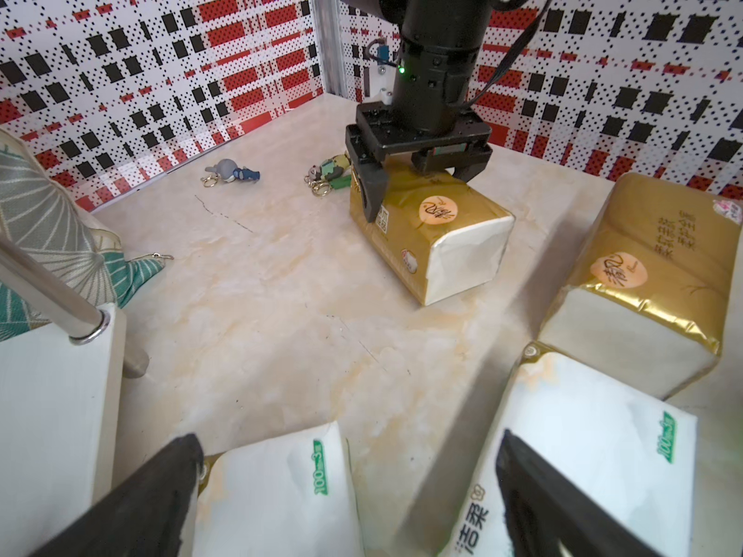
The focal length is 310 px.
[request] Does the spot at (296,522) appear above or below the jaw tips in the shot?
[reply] Below.
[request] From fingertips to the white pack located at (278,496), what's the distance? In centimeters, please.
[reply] Approx. 10.3 cm.
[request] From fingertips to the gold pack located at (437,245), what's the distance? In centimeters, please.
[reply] Approx. 17.2 cm.
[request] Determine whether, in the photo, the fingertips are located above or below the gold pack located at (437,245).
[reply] Below.
